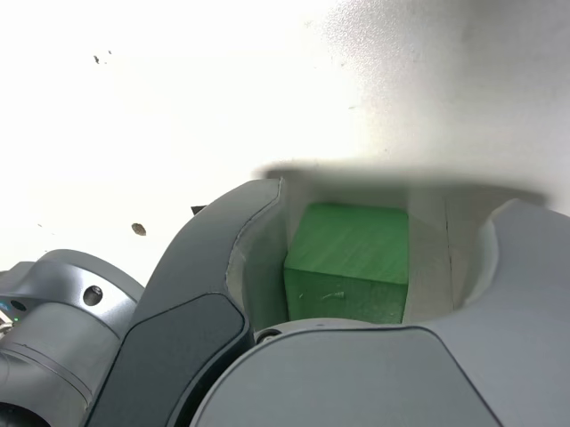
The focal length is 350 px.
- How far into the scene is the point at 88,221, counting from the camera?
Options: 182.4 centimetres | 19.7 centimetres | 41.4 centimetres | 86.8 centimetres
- 19.7 centimetres
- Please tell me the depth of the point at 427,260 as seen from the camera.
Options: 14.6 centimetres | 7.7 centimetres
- 14.6 centimetres
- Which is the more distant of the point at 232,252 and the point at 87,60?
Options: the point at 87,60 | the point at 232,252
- the point at 87,60
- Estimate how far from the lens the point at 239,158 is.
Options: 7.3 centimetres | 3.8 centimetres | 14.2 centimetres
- 14.2 centimetres
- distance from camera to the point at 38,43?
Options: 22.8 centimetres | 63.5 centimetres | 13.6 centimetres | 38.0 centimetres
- 13.6 centimetres
